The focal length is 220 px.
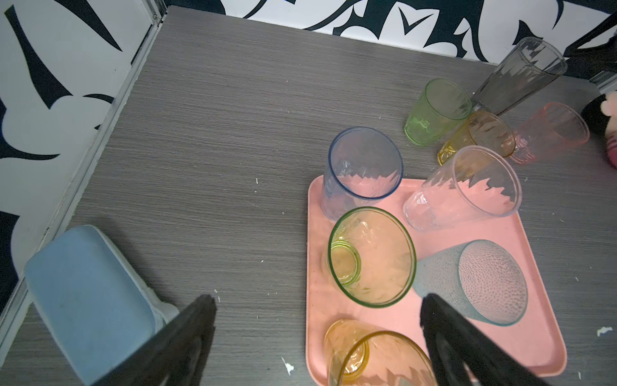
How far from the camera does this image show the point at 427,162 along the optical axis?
1.380 ft

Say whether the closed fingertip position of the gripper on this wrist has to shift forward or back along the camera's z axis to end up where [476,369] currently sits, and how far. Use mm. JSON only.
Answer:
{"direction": "back", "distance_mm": 30}

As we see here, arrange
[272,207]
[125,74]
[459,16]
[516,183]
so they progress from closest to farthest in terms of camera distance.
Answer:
[516,183] → [272,207] → [125,74] → [459,16]

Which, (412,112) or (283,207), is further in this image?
(412,112)

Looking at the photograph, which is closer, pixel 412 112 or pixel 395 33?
pixel 412 112

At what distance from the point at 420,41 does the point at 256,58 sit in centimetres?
42.2

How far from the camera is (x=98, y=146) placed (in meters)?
0.387

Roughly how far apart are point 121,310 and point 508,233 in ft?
1.906

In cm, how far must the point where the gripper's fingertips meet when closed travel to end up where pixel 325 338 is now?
23.0

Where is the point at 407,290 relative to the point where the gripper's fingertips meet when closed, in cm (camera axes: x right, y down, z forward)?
(8.0, 3.5, 9.3)

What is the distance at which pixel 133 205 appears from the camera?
0.317 metres

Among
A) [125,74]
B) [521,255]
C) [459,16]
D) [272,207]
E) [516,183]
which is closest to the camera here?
[516,183]

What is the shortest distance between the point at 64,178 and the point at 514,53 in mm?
780

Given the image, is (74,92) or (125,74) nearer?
(74,92)

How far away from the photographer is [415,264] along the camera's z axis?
0.644ft

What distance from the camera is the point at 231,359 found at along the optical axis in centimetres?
26.7

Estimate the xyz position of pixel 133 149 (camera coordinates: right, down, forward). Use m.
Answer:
(-0.296, -0.053, 0.348)

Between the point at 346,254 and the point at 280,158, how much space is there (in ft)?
0.611

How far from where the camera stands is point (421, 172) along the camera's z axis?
1.344 ft

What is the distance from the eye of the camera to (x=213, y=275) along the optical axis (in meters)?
0.298

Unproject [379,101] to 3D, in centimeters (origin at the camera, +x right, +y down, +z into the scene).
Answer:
(13.4, -16.5, 46.1)

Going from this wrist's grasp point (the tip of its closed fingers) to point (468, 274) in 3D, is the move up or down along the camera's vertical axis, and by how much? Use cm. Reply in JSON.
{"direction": "down", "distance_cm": 3.8}

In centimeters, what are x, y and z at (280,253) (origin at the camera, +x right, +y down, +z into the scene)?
(-5.4, 9.6, 32.0)

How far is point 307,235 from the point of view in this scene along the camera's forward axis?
330 millimetres

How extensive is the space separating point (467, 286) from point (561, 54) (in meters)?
0.739

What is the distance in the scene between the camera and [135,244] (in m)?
0.299

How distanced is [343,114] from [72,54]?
1.527 ft
